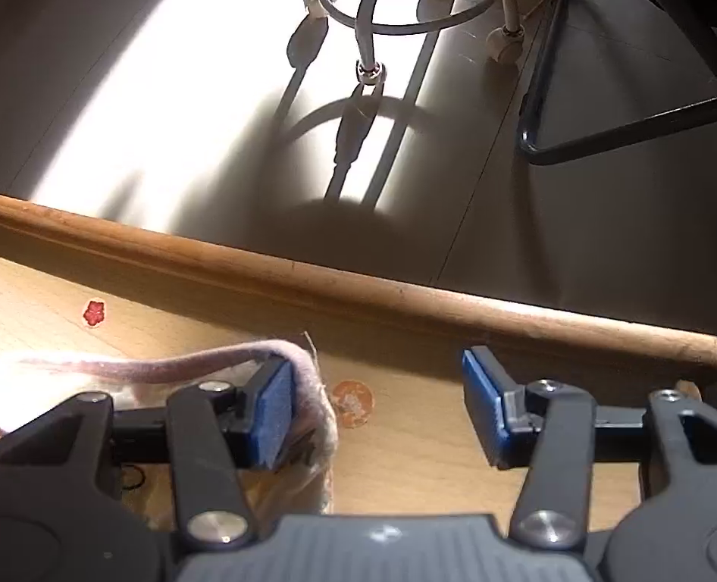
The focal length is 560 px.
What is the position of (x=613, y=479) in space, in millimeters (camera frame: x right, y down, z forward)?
(98, 76, 197)

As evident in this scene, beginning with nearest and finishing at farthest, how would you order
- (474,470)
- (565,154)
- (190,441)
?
(190,441) → (474,470) → (565,154)

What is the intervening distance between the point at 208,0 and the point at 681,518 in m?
1.179

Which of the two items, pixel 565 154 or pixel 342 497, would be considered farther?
pixel 565 154

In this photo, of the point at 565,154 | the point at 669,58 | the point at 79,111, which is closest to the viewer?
the point at 565,154

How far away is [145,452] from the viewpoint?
84mm

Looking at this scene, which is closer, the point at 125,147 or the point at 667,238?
the point at 667,238

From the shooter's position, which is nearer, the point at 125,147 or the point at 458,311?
the point at 458,311

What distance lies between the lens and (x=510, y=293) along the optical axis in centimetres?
70.3

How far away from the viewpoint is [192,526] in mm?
58

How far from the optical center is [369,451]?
21.8 cm

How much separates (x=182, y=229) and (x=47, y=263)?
555 mm

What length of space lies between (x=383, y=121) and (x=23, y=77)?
2.772 feet

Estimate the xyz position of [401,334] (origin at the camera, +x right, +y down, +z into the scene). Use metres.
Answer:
(0.018, 0.018, 0.232)

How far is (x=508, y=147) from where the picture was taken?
77.7cm

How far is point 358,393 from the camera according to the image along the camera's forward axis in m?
0.227

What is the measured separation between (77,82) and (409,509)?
3.592 ft

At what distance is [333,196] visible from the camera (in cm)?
79.4

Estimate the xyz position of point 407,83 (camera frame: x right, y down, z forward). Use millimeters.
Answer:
(76, -326, 845)

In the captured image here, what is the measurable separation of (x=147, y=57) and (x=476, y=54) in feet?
2.041

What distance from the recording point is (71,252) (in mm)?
275

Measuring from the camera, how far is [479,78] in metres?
0.828

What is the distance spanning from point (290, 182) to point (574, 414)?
0.764 metres
